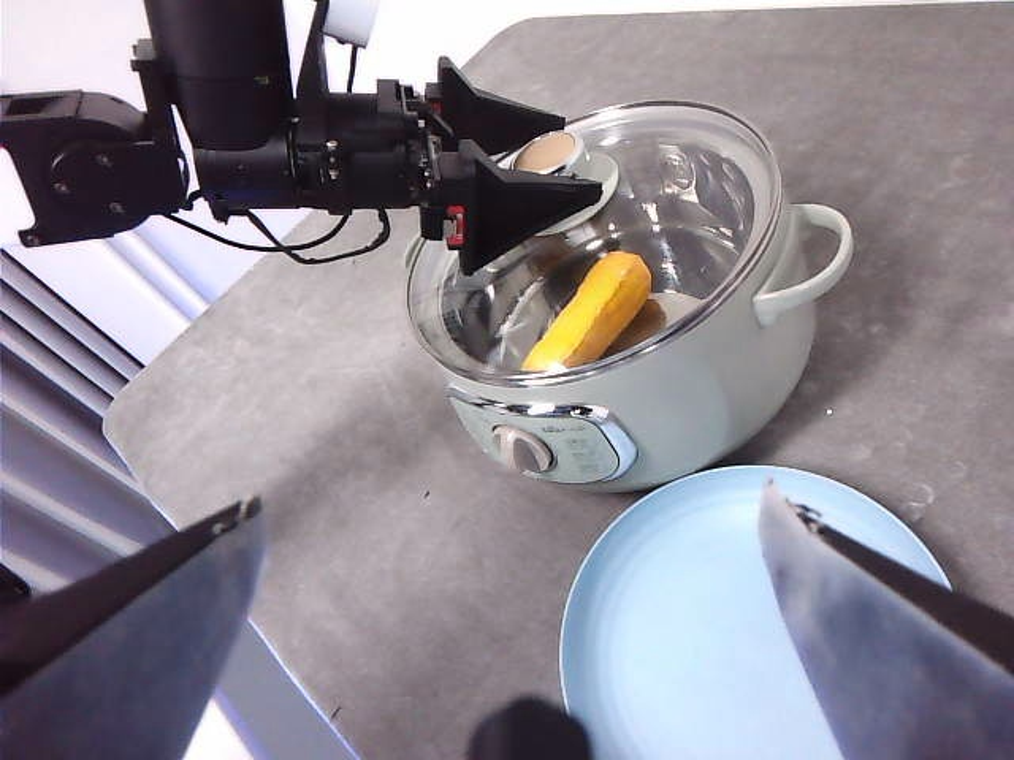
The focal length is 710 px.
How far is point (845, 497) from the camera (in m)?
0.388
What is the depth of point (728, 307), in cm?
36.3
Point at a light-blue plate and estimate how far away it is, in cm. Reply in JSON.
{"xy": [682, 665], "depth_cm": 5.9}
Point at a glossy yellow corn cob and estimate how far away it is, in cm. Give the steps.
Location: (610, 296)
Edges: (567, 303), (615, 338)
Size in the image = √((615 - 567)² + (338 - 303)²) = 59 px
Real size ≈ 3.9 cm
Depth = focal length × real size / size in the image = 710 × 3.9 / 59 = 46.9 cm
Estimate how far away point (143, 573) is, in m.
0.083
